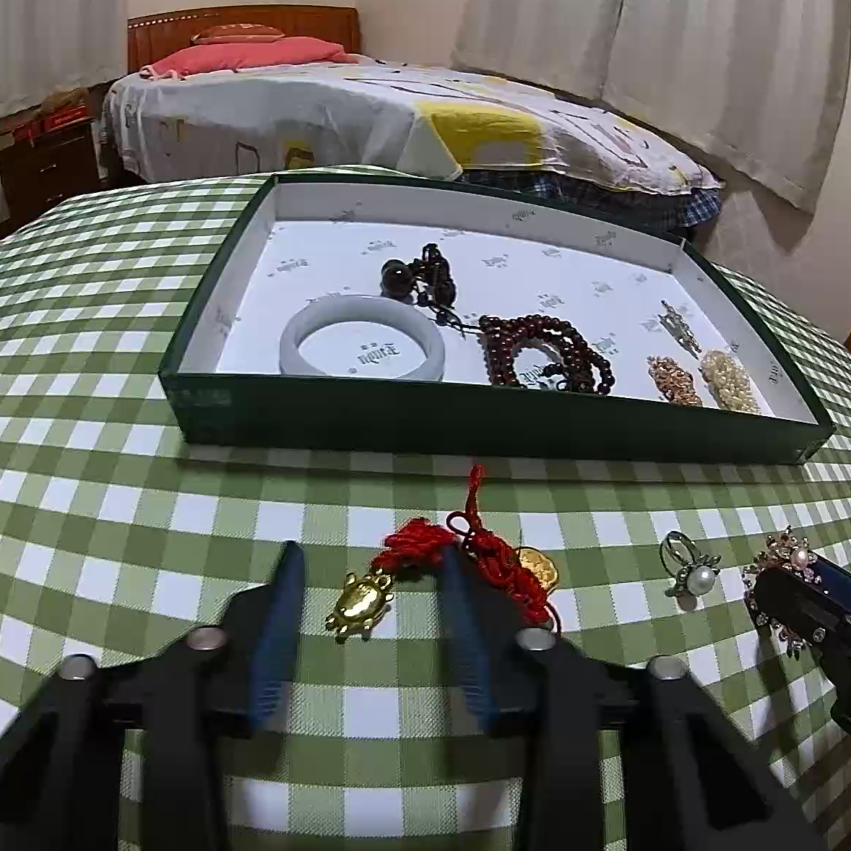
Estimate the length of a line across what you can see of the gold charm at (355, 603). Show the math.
Actual size ~ 1.3 cm
Endpoints: (340, 596), (383, 617)
Size in the image = sqrt((383 - 340)**2 + (617 - 596)**2) = 48 px
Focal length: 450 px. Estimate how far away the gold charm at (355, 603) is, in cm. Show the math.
Depth = focal length * actual size / size in the image = 450 * 1.3 / 48 = 12.2 cm
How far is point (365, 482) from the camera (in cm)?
14.6
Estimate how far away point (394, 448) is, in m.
0.152
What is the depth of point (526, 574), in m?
0.114
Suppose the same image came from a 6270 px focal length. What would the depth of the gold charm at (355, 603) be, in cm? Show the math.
Depth = focal length * actual size / size in the image = 6270 * 1.3 / 48 = 169.8 cm
